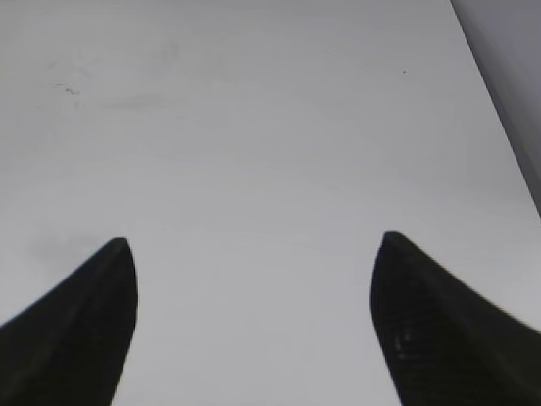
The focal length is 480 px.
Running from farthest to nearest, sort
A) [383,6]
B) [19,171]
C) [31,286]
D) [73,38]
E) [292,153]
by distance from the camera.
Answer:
[383,6] > [73,38] > [292,153] > [19,171] > [31,286]

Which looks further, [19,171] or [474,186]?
[474,186]

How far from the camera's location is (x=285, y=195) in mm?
384

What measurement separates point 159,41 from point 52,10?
115 millimetres

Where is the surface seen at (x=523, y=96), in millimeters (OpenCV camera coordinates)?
(257, -108, 491)

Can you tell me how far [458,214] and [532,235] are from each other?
0.060m

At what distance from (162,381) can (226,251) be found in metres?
0.096

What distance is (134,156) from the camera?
386 mm

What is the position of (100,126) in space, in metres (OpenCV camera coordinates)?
(-0.142, -0.064, 0.398)

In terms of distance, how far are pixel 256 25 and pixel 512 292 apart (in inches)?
13.70

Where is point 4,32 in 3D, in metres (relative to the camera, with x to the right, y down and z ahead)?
(-0.252, -0.161, 0.447)

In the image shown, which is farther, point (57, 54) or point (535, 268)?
point (57, 54)

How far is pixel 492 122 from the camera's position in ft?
1.530

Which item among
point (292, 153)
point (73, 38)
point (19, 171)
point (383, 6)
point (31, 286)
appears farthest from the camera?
point (383, 6)

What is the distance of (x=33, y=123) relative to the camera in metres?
0.390

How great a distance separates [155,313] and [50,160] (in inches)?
6.00

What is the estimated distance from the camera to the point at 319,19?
525mm

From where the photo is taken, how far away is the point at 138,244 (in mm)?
343

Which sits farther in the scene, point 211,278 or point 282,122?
point 282,122

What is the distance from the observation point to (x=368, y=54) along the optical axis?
501 millimetres

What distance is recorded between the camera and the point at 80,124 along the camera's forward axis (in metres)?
0.396

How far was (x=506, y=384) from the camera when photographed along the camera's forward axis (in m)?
0.066

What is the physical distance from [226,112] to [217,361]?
0.710ft
